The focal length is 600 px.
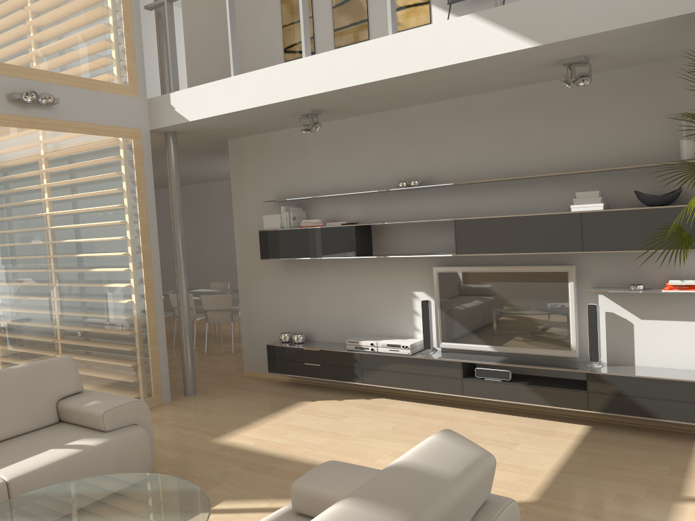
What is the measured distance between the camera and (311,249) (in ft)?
19.3

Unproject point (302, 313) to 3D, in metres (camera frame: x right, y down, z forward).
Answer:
(-0.48, 0.56, 6.41)

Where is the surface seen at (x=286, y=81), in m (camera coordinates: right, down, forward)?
(-0.50, -1.45, 4.88)

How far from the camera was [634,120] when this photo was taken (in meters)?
4.46

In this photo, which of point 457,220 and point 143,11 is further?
point 143,11

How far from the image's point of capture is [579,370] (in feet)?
15.0

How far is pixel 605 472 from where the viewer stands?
3819 mm

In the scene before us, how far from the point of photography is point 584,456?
13.4 ft

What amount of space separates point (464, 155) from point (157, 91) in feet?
20.2

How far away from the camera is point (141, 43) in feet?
19.1

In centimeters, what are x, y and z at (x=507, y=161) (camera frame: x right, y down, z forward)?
(133, -82, 502)

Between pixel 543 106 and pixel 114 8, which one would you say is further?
pixel 114 8

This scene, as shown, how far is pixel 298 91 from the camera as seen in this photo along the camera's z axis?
4.81 metres

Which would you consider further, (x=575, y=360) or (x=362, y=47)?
(x=575, y=360)

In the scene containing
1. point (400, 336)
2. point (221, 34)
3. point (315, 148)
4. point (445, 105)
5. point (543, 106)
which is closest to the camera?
point (543, 106)

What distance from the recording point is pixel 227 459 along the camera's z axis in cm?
441

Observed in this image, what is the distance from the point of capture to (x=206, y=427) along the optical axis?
203 inches

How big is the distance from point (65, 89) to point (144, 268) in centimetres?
173

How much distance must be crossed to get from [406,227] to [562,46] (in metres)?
2.25

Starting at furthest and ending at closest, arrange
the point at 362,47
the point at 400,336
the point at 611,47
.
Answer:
1. the point at 400,336
2. the point at 362,47
3. the point at 611,47

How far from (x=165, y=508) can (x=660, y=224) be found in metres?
3.58

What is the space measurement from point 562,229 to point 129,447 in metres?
3.40

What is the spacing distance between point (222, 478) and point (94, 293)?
225 cm
